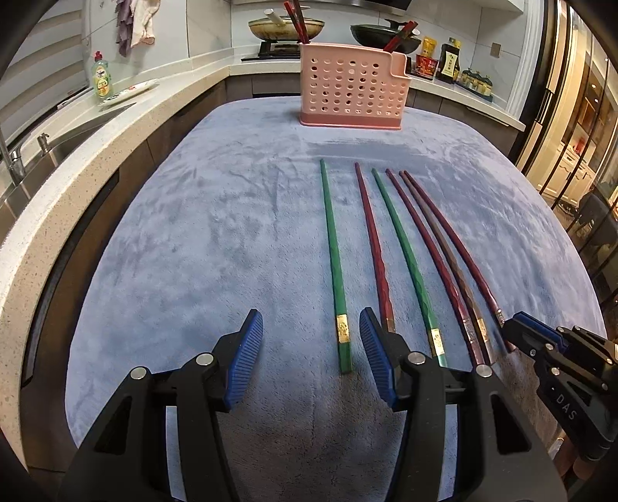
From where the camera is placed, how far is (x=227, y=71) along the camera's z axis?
1.905 ft

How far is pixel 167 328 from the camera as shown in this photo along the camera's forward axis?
5.63 inches

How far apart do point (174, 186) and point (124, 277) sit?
12.9 cm

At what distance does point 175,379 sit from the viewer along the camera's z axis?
68mm

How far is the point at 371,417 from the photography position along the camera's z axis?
0.373 ft

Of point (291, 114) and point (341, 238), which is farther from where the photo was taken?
point (291, 114)

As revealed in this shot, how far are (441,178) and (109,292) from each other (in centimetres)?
40.0

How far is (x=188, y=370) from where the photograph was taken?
0.068 metres

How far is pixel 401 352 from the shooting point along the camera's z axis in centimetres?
7.9

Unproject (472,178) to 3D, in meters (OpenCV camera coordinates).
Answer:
(0.247, -0.109, 0.286)

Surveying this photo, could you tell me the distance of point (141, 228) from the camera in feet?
0.663

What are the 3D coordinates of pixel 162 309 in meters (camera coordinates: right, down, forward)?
(-0.111, 0.045, 0.152)

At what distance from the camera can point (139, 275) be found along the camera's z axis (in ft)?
0.551

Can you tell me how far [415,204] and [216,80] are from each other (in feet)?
2.126

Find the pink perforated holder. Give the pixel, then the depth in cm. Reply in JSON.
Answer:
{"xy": [353, 90], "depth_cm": 30.8}

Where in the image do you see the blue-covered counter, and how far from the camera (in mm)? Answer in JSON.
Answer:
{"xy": [216, 239], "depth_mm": 196}

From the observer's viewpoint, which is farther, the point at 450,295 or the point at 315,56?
the point at 315,56

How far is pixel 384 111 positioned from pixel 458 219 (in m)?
0.236

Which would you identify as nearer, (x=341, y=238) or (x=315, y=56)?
(x=341, y=238)
